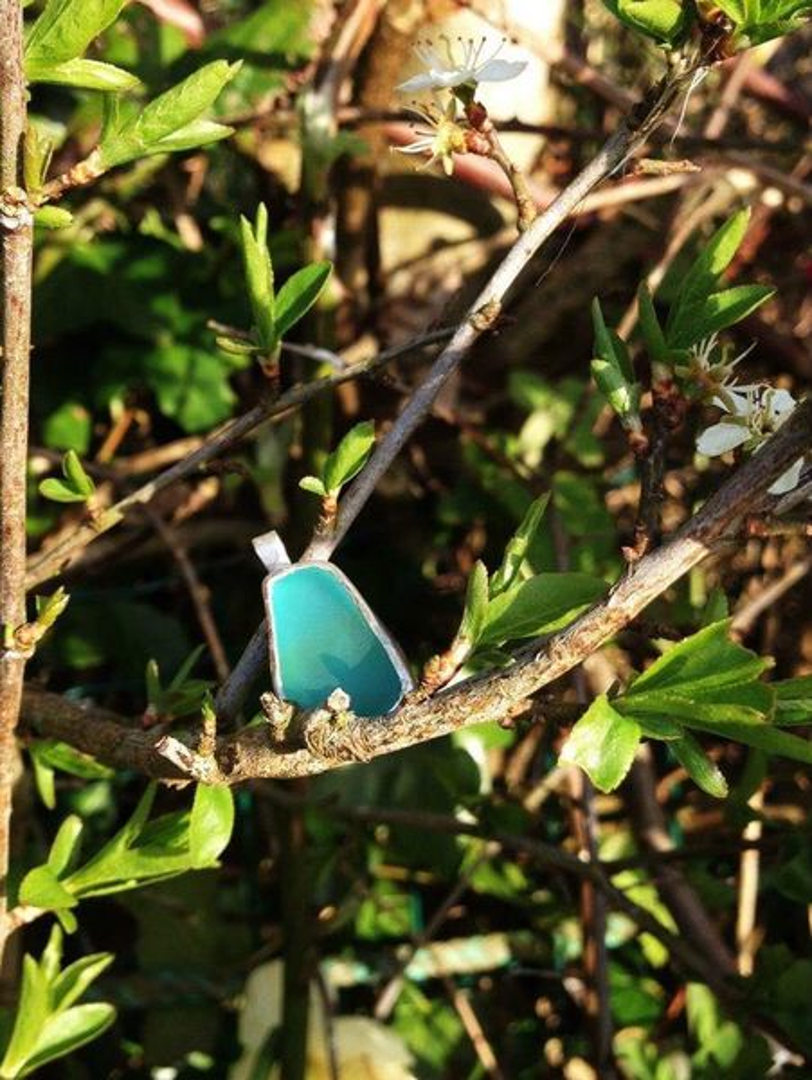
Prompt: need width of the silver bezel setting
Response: 17 millimetres or so.

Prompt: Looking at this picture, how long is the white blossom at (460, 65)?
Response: About 18 millimetres, I think.

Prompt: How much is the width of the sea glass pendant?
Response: I'd put it at 16 millimetres.

